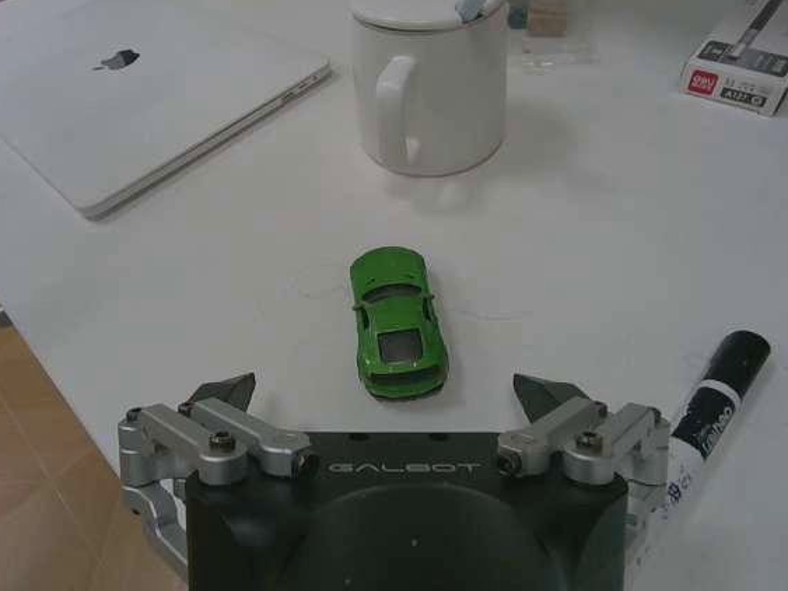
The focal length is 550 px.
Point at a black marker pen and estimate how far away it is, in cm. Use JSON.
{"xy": [711, 399], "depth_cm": 20.5}
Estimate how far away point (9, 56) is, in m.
0.487
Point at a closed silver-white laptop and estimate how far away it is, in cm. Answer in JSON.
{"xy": [129, 93], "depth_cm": 41.2}
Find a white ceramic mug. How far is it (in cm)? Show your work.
Location: (428, 66)
Opposite edges: (350, 61), (505, 66)
Size in the image = √((505 - 350)² + (66 - 61)²) = 155 px
Real size ≈ 8.5 cm
Depth = focal length × real size / size in the image = 550 × 8.5 / 155 = 30.2 cm
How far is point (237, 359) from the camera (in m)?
0.257
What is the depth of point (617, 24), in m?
0.424
